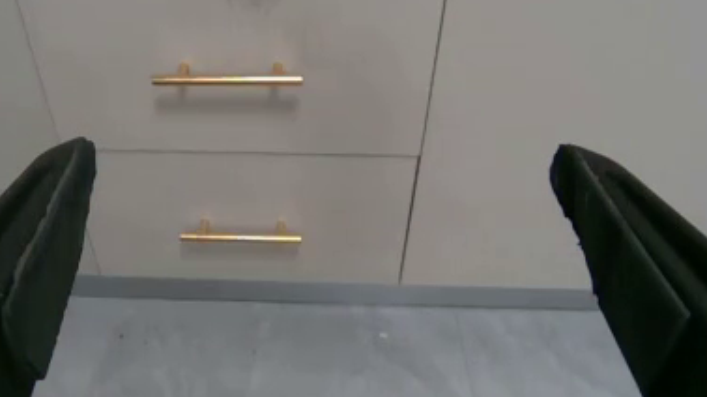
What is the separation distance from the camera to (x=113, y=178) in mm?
699

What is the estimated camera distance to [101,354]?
2.764 feet

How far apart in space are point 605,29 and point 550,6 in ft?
0.201

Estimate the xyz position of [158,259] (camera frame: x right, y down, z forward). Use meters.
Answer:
(-0.263, 0.082, 0.809)

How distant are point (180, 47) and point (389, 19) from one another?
0.203m

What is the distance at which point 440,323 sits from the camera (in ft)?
2.954

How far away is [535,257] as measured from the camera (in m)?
0.843

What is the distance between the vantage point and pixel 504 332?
89.7 cm

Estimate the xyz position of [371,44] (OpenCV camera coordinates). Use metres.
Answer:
(0.016, -0.149, 0.592)

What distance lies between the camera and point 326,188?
728mm

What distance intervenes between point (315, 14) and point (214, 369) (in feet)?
1.681

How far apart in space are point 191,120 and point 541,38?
361mm

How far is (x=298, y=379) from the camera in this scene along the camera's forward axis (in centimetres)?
83.5

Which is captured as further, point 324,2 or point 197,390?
point 197,390

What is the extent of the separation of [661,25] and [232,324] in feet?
2.096

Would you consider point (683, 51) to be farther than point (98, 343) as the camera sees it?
No

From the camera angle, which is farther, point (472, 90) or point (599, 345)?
point (599, 345)

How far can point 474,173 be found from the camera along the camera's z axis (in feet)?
2.379

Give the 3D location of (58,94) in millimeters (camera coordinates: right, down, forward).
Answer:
(-310, -109, 613)

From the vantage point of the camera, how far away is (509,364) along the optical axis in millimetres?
867

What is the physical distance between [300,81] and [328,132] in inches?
3.29
